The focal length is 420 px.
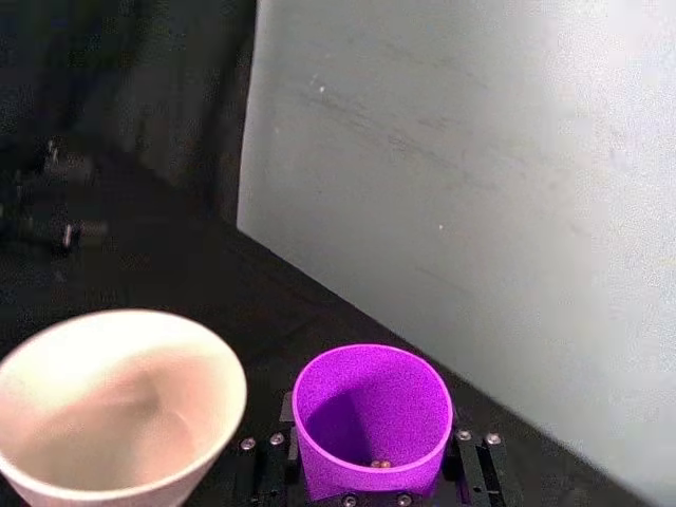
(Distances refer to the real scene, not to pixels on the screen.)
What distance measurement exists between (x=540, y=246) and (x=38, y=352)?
653 mm

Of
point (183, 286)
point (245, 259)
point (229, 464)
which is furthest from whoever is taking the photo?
point (245, 259)

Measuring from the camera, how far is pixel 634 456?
0.657 meters

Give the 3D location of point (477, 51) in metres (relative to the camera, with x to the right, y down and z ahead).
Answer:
(0.219, -0.316, 0.642)

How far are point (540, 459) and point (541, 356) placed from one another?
0.354 m

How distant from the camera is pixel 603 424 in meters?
0.670

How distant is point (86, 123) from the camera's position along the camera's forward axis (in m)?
0.802

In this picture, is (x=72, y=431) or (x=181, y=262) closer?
(x=72, y=431)

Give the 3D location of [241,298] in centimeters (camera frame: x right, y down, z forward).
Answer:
(-10.8, 5.0, 47.0)

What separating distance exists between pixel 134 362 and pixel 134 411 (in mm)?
36

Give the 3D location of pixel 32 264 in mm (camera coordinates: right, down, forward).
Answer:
(-316, 11, 427)

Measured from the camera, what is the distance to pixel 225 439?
0.231 m

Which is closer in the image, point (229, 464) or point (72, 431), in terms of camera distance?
point (72, 431)

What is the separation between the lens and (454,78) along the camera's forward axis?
2.198ft

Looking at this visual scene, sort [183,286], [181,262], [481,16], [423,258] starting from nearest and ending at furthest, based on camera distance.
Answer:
[183,286] → [181,262] → [481,16] → [423,258]

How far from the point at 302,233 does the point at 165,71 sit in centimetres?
42.6

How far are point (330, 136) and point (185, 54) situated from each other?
32.4 cm

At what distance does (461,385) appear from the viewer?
441 millimetres

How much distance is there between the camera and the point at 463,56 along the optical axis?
65.5 centimetres

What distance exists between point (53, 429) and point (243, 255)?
0.314 meters

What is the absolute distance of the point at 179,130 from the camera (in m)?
0.865

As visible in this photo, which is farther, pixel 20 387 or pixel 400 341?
pixel 400 341

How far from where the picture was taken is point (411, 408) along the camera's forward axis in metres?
0.158
